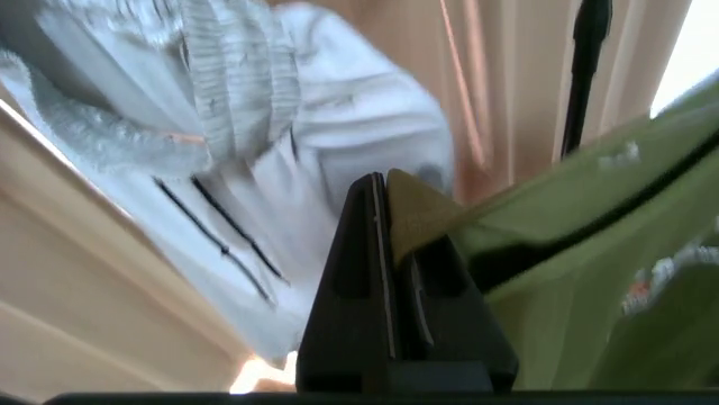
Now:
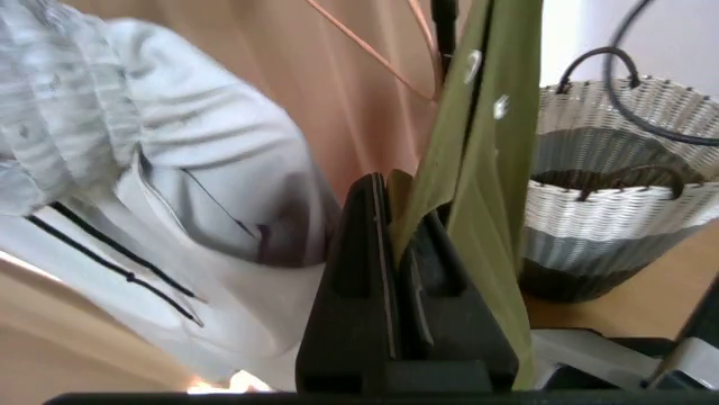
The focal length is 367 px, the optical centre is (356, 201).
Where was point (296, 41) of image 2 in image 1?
[413, 46]
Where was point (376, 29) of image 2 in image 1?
[499, 43]
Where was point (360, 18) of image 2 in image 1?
[483, 29]
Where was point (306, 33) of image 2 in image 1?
[424, 39]
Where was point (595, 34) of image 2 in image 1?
out of view
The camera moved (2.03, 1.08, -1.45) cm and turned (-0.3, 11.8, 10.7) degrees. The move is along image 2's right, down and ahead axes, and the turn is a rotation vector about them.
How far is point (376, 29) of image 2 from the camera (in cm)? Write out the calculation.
In image 1: (499, 43)
Lens distortion: small
Without the rotation = (499, 43) rotated by (0.3, -11.8, -10.7) degrees = (388, 32)
Disparity in x = 388 - 376 = 12 px
Pixels from centre = 388 - 356 = 32 px
Depth = (focal length · move right - pixels from centre · move ahead) / disparity = (367 · 2.03 - 32 · (-1.45)) / 12 = (745.01 - (-46.4)) / 12 = 791.41 / 12 = 66.0 cm
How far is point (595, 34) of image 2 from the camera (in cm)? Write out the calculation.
In image 1: out of view, so can't triangulate
Estimated depth ≈ 104.3 cm
